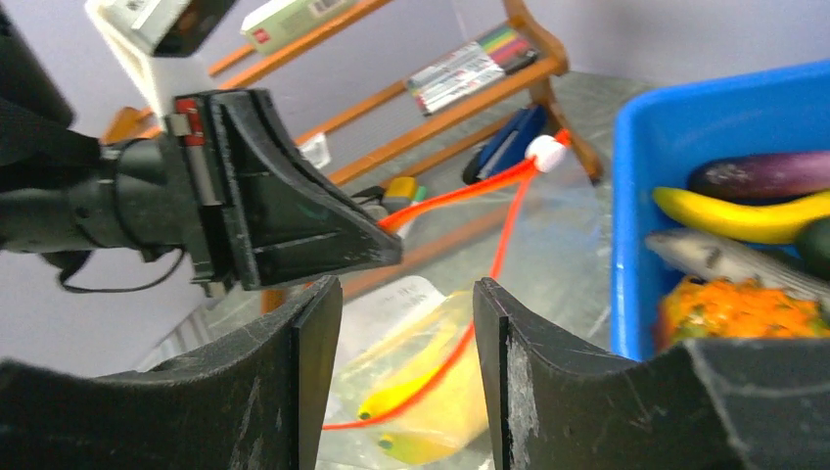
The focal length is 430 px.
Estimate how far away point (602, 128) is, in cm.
58.8
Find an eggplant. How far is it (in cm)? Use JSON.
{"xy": [764, 175], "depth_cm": 38.9}
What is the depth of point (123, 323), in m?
0.672
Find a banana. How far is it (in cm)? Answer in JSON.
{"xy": [756, 224], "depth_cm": 38.5}
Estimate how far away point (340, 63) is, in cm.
72.8
